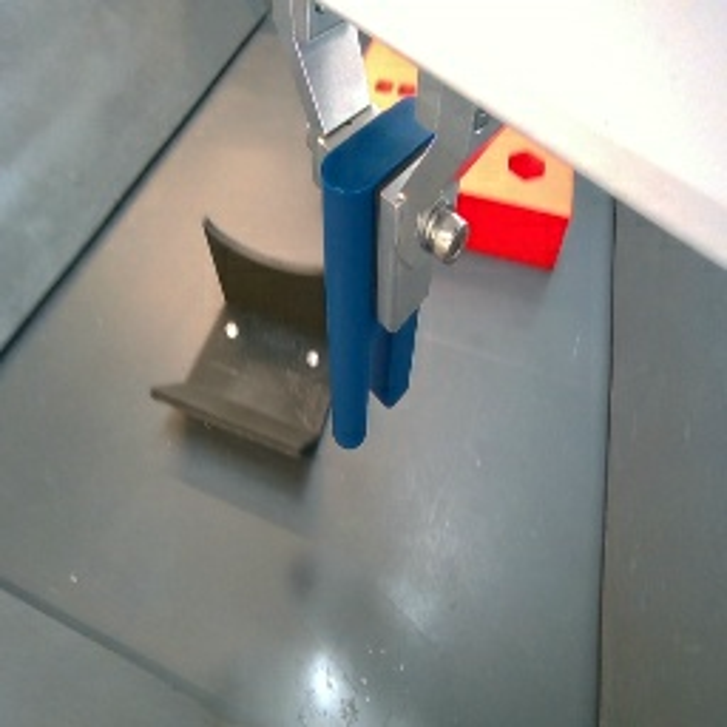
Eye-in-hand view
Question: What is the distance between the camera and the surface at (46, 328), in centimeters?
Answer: 40 cm

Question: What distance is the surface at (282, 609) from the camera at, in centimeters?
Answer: 29 cm

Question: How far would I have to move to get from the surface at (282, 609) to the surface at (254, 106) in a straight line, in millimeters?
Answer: 458 mm

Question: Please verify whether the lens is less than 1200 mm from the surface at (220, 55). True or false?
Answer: True

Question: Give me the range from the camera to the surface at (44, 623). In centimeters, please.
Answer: 28 cm

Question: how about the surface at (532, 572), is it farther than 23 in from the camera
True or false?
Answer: False

